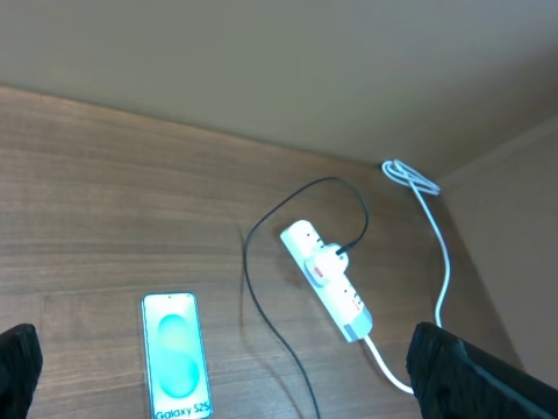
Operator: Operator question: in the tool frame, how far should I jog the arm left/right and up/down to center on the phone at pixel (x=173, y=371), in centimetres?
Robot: It's 5.9 centimetres left and 28.4 centimetres down in the gripper's frame.
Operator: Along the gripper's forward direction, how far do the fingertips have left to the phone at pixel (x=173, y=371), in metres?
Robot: Around 0.235 metres forward.
